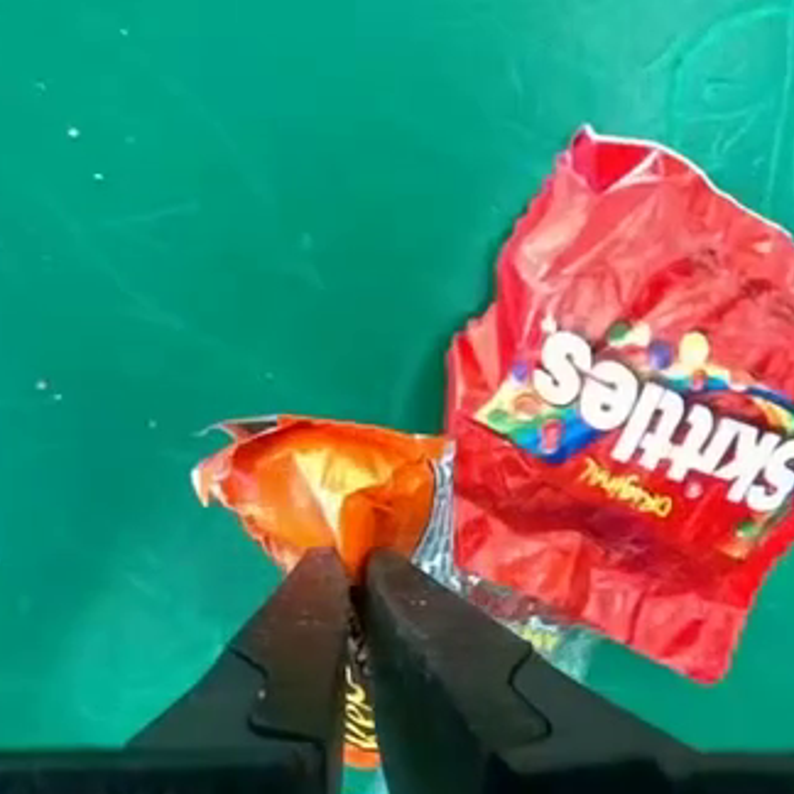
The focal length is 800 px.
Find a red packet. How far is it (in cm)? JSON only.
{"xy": [694, 368], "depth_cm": 13.1}
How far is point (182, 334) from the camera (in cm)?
14.1
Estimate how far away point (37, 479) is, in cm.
15.0
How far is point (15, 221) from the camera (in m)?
0.135
